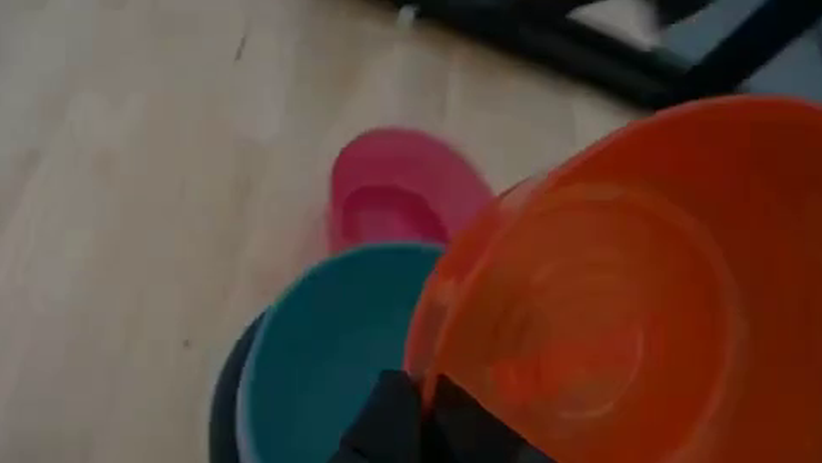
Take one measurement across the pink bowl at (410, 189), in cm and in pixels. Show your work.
Physical size: about 11.5 cm
Opposite edges: (330, 192), (484, 180)
Size in the image = sqrt((484 - 330)^2 + (192 - 180)^2) = 154 px
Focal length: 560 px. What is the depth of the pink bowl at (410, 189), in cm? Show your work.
Distance = focal length * physical size / size in the image = 560 * 11.5 / 154 = 41.8 cm
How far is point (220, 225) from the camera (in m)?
0.353
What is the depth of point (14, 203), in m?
0.315
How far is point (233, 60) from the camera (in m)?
0.413
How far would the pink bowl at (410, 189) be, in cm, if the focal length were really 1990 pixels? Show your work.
Distance = focal length * physical size / size in the image = 1990 * 11.5 / 154 = 148.6 cm
